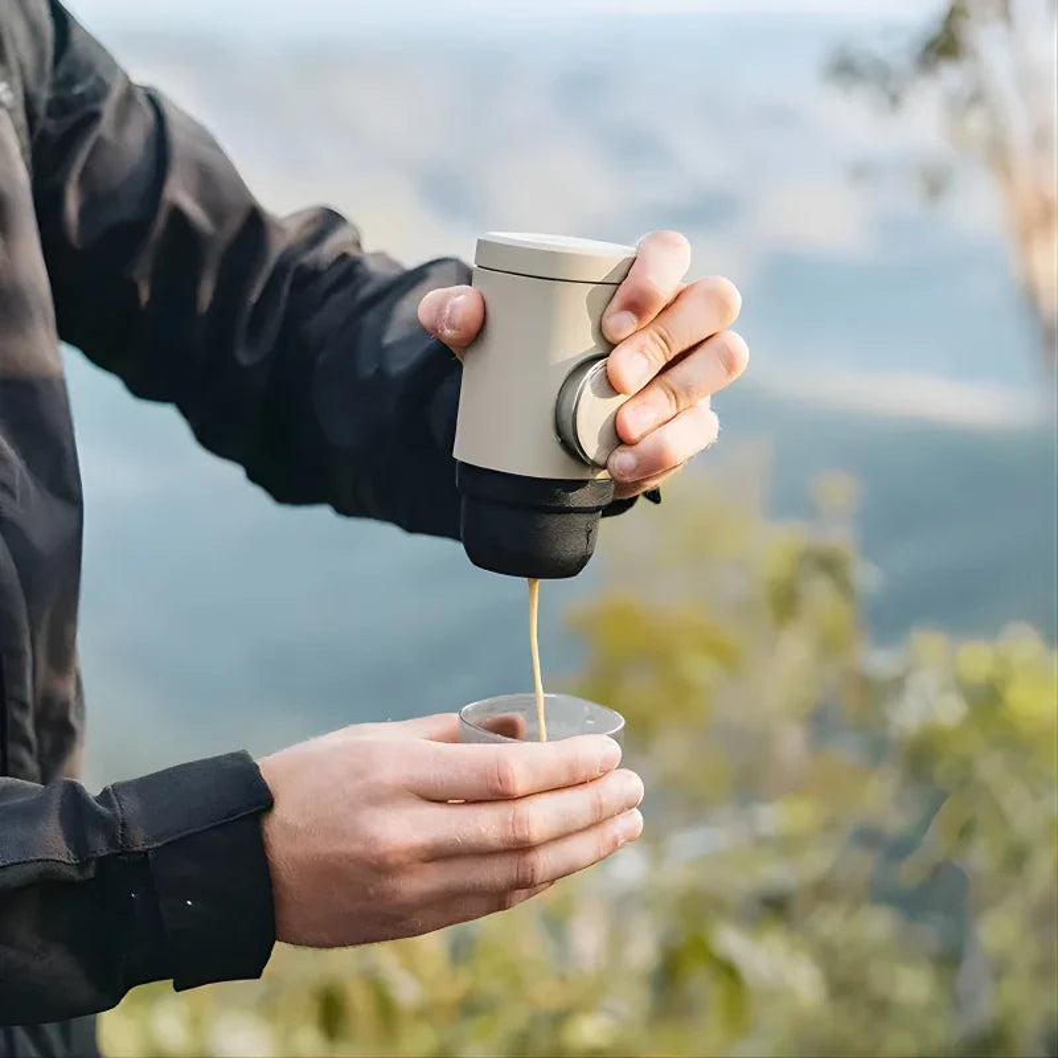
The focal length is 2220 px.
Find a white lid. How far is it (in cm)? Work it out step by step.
Location: (554, 257)
Edge pixels: (478, 250), (631, 263)
Size in the image = √((631 − 478)² + (263 − 250)²) = 154 px
True size ≈ 6.6 cm
Depth = focal length × true size / size in the image = 2220 × 6.6 / 154 = 95.1 cm
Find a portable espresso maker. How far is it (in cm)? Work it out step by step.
Location: (538, 404)
Edge pixels: (525, 575), (552, 237)
Size in the image = √((552 − 525)² + (575 − 237)²) = 339 px
True size ≈ 14.8 cm
Depth = focal length × true size / size in the image = 2220 × 14.8 / 339 = 96.9 cm
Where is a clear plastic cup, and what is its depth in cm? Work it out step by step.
Location: (525, 718)
Edge pixels: (459, 720), (623, 718)
Size in the image = √((623 − 459)² + (720 − 718)²) = 164 px
True size ≈ 7.6 cm
Depth = focal length × true size / size in the image = 2220 × 7.6 / 164 = 102.9 cm
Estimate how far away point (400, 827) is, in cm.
93.9
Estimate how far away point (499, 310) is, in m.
0.971
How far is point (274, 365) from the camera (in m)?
1.271
